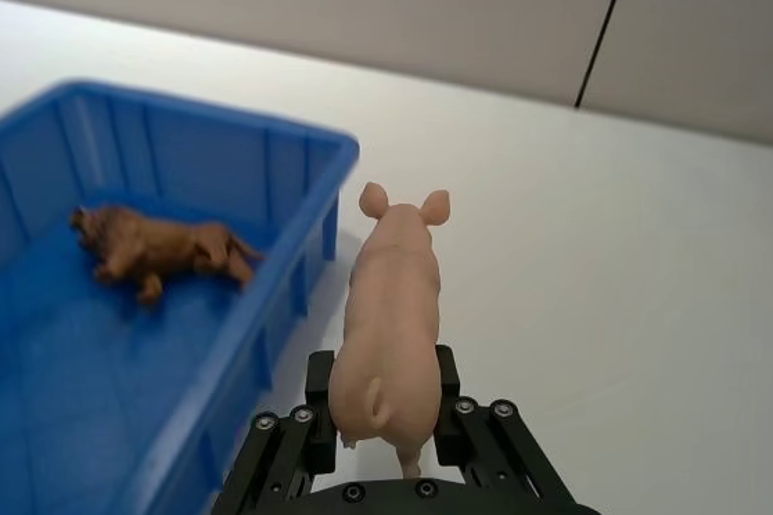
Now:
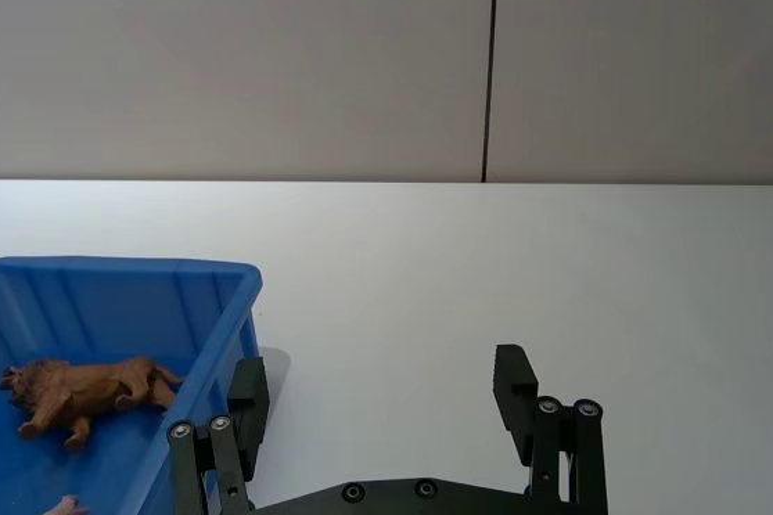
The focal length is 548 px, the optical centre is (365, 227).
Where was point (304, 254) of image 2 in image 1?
[382, 144]
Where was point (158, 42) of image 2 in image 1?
out of view
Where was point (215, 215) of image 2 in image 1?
[291, 89]
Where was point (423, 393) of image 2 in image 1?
[497, 305]
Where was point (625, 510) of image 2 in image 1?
[700, 460]
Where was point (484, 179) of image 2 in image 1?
[578, 103]
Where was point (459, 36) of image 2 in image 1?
out of view
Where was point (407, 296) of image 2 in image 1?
[488, 208]
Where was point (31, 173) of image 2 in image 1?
[102, 13]
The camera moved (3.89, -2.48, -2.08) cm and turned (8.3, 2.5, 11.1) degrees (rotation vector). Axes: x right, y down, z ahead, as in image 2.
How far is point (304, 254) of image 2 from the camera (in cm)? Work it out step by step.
In image 1: (382, 144)
Lens distortion: small
Corrected for the turn = (382, 144) rotated by (-8.3, -2.5, -11.1) degrees = (350, 224)
Disparity in x = 350 - 304 = 46 px
Pixels from centre = 350 - 365 = -15 px
Depth = (focal length × move right - pixels from centre × move ahead) / disparity = (548 × 3.89 - (-15) × (-2.08)) / 46 = (2131.72 - 31.2) / 46 = 2100.52 / 46 = 45.7 cm
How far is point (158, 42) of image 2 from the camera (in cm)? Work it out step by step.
In image 1: out of view, so can't triangulate
Estimated depth ≈ 52.6 cm
